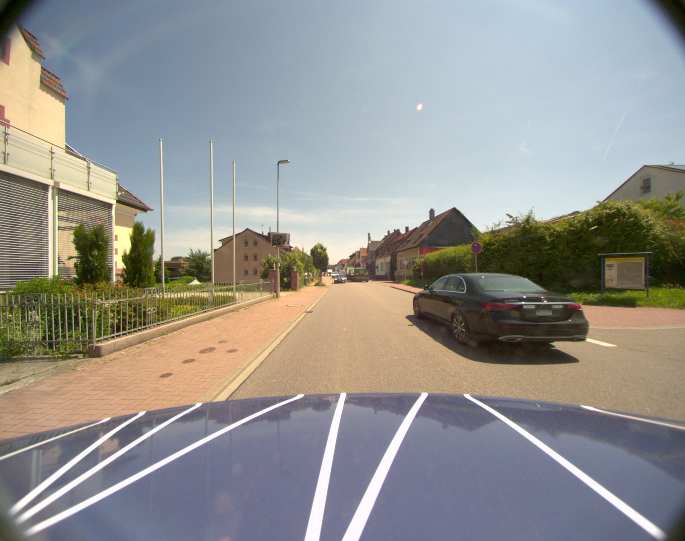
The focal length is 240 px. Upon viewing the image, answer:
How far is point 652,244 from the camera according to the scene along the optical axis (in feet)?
34.3

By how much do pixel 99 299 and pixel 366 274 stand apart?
114ft

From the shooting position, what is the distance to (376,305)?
1187 cm

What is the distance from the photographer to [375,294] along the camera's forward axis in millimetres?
17784

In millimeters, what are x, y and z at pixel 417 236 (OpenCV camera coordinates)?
(10827, -5464, 35577)

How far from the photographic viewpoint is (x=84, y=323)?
534cm

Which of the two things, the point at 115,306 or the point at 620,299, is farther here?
the point at 620,299

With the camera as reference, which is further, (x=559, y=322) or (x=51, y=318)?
(x=51, y=318)

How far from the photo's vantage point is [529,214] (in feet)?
37.3

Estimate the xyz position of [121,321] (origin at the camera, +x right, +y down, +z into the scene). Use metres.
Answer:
(-4.96, 1.07, 5.36)

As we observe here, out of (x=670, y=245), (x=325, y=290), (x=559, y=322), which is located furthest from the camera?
(x=325, y=290)

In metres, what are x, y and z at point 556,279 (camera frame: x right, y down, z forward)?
(10.46, 0.28, 11.82)

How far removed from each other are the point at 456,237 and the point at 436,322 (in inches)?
1090

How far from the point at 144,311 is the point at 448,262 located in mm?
17502

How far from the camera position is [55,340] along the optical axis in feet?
16.1

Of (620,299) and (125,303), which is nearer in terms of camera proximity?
(125,303)

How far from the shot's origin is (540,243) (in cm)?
1124

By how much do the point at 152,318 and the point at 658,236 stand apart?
63.1ft

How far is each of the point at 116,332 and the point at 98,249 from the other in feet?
10.3

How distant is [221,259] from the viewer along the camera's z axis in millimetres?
46191

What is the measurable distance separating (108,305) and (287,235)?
9.54 meters

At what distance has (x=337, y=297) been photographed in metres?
16.5

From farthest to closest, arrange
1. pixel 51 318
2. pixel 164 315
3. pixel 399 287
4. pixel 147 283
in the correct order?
1. pixel 399 287
2. pixel 147 283
3. pixel 164 315
4. pixel 51 318
